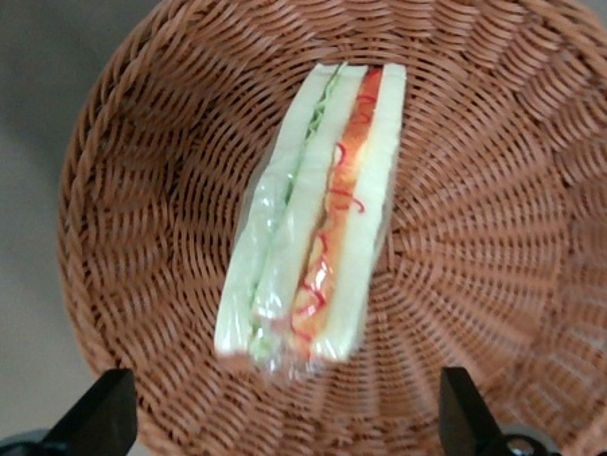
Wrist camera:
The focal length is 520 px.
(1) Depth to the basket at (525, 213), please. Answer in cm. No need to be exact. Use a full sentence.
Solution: From the viewpoint of this photo, the basket at (525, 213) is 26 cm away.
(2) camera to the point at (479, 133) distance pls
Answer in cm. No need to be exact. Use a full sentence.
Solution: The point at (479, 133) has a depth from the camera of 26 cm.
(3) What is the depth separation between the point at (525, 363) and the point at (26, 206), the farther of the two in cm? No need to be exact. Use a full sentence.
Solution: Relative to the camera, the point at (26, 206) is deeper than the point at (525, 363) by 5 cm.
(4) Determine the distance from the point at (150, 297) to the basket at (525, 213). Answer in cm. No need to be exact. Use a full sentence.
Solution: The distance separating the point at (150, 297) and the basket at (525, 213) is roughly 21 cm.
